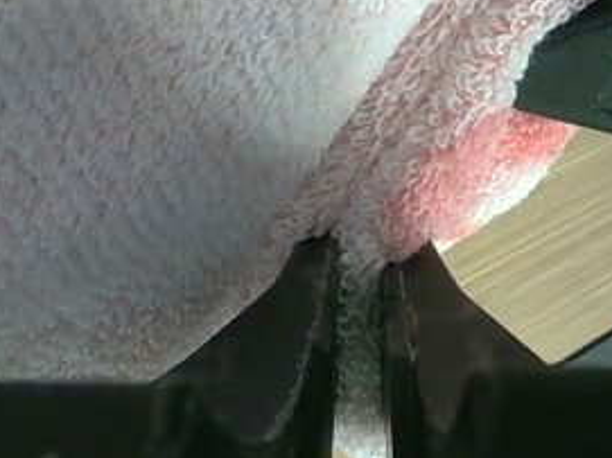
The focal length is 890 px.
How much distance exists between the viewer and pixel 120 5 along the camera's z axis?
3.02 inches

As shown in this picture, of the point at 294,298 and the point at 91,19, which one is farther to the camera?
the point at 294,298

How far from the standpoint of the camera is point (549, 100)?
0.369ft

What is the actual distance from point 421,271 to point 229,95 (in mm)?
34

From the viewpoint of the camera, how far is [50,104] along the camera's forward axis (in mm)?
82

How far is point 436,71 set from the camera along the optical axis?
0.108 m

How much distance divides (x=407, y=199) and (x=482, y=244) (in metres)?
0.111

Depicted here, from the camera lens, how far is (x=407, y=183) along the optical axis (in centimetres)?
11.5

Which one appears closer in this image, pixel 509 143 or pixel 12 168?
pixel 12 168

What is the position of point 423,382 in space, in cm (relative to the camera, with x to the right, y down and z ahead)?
(1.0, 1.3, 7.6)

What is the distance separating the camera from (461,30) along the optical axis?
104mm

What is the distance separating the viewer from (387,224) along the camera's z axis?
117 millimetres

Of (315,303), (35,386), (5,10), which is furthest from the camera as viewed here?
(315,303)

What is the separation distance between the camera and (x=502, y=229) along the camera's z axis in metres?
0.221

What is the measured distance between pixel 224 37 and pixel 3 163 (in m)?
0.024

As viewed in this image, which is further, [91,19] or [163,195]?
[163,195]

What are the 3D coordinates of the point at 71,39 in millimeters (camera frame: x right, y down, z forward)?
(-20, -16, 77)

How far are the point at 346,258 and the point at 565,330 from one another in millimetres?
241

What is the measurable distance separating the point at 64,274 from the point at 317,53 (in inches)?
1.48

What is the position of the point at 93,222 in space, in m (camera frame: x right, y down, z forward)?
(-0.023, -0.001, 0.099)

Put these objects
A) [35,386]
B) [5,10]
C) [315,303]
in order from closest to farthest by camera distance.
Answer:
[35,386], [5,10], [315,303]

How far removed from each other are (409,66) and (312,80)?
0.015 m

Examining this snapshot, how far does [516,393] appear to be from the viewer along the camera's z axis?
0.037 meters
